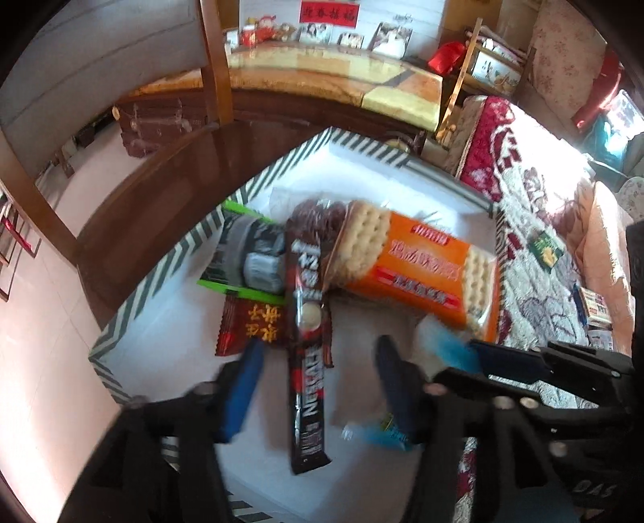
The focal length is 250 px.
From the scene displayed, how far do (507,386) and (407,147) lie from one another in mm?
538

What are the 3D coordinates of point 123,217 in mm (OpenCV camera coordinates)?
(-226, -69, 215)

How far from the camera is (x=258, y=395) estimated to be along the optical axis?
14.1cm

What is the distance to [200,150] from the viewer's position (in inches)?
11.14

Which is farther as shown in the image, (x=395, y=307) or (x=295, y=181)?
(x=295, y=181)

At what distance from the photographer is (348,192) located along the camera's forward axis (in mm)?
240

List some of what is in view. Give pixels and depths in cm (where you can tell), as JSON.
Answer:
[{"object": "long dark coffee sachet", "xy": [308, 349], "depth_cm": 12.8}, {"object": "red packet", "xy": [253, 326], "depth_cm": 14.1}, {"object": "green-edged dark packet", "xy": [245, 261], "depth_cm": 13.8}, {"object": "red-and-cream rug", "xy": [535, 225]}, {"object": "striped box", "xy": [169, 273], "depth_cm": 15.5}, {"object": "small green packet", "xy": [545, 251]}]

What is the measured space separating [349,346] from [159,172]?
31.0 cm

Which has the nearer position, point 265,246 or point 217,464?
point 217,464

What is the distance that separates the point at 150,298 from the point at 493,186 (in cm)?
48.9

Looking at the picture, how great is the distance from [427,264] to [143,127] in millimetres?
1248

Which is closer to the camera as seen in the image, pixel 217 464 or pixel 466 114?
pixel 217 464

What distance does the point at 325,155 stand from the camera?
0.263 m

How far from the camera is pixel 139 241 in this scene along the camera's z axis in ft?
0.656

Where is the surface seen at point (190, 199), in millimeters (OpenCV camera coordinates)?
(-138, -84, 232)

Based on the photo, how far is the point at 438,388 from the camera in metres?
0.072

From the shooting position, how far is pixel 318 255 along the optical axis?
14.3cm

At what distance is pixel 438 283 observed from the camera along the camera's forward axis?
0.132 metres
